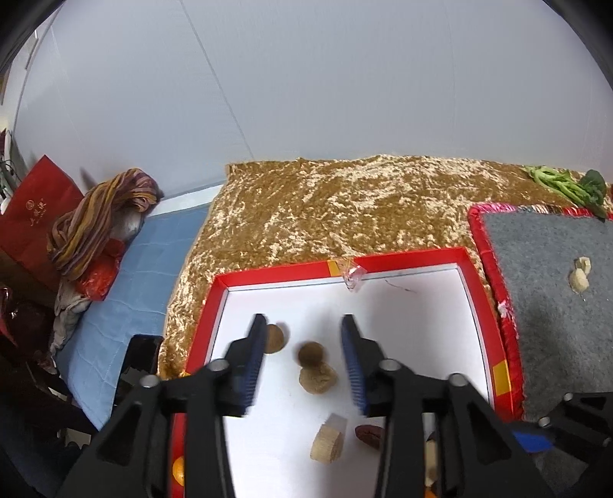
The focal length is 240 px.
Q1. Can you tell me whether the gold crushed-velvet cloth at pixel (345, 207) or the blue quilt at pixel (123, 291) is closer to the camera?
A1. The gold crushed-velvet cloth

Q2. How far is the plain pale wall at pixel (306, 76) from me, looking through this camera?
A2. Approximately 25.8 cm

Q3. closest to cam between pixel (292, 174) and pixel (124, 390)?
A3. Pixel (124, 390)

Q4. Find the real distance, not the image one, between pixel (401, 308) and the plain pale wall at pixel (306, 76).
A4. Approximately 31.8 cm

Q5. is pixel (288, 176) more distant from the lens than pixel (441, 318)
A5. Yes

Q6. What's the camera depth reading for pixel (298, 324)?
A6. Approximately 21.1 cm

